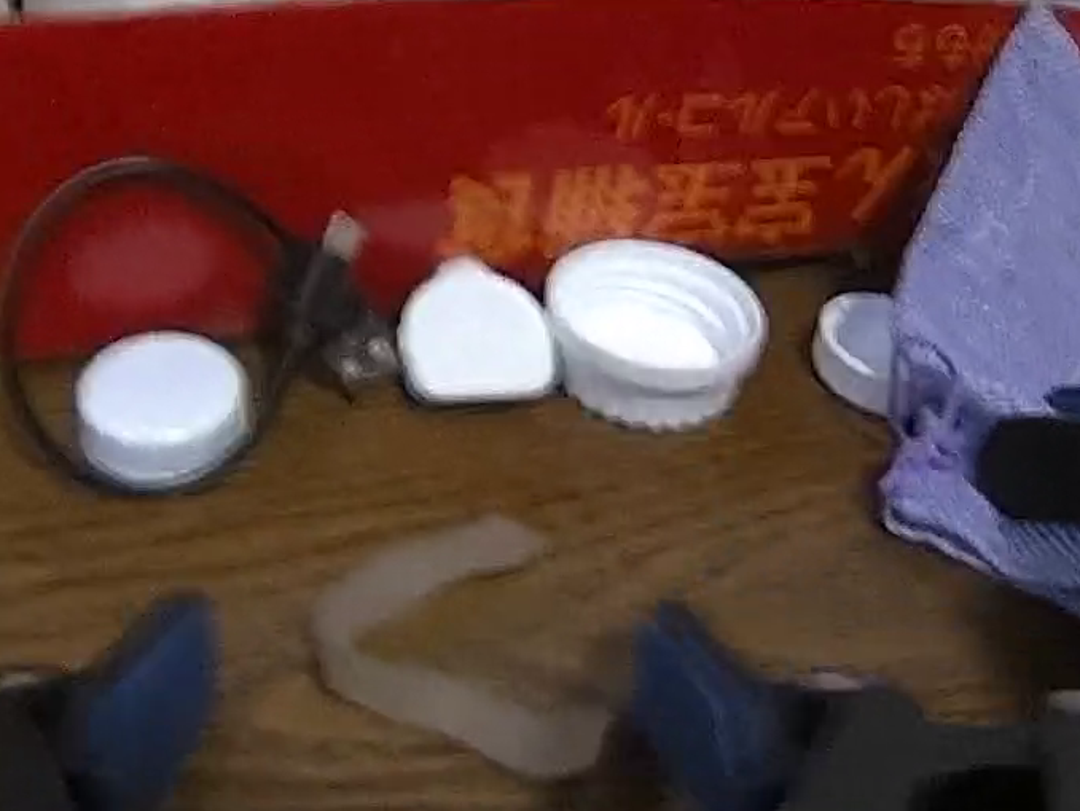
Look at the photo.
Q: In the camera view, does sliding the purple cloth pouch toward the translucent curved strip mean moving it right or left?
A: Left.
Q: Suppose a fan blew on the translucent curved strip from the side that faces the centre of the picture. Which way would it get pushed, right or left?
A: Left.
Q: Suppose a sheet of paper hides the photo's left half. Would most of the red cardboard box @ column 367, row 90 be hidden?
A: Yes.
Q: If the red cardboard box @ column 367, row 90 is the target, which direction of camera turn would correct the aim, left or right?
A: Left.
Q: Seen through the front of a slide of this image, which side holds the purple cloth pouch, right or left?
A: Right.
